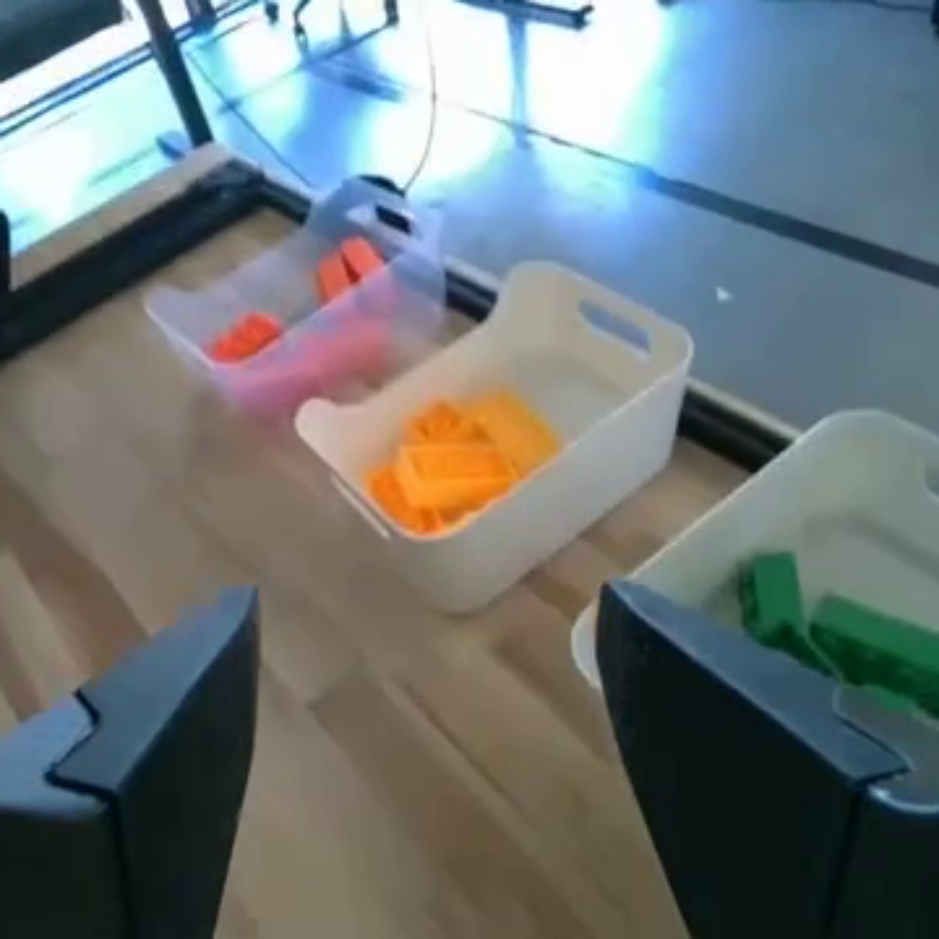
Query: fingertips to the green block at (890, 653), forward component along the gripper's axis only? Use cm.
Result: 21.8 cm or so.
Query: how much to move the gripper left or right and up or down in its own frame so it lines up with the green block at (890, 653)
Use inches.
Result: To line the gripper up with the green block at (890, 653) in its own frame, it should move 8.6 in to the right and 5.8 in down.
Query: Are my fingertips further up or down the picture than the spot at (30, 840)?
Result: In the picture, the fingertips appear further up.
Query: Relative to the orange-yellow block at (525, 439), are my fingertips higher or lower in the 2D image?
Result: In the 2D image, the fingertips appear lower than the orange-yellow block at (525, 439).
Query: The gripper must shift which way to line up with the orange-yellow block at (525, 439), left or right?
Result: Easy: right.
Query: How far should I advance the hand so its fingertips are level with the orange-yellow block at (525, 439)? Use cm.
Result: 39.2 cm more.
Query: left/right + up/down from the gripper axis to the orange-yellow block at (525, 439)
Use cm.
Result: You'd move 9.0 cm to the right and 10.7 cm down.
